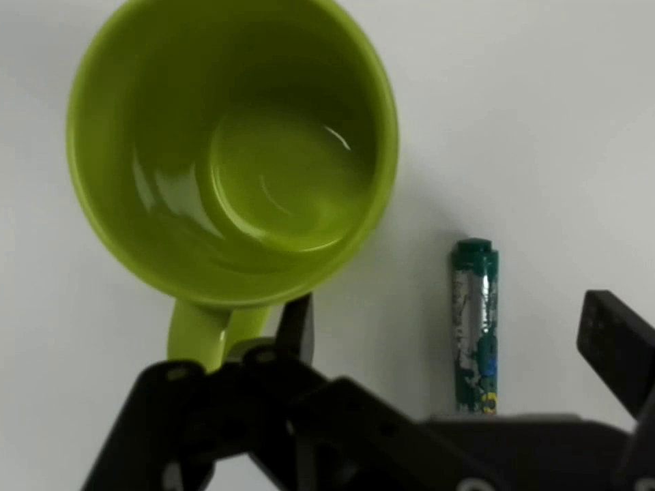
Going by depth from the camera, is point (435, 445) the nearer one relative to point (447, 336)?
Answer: yep
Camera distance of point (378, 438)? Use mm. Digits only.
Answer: 83
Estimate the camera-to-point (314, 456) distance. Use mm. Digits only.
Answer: 97
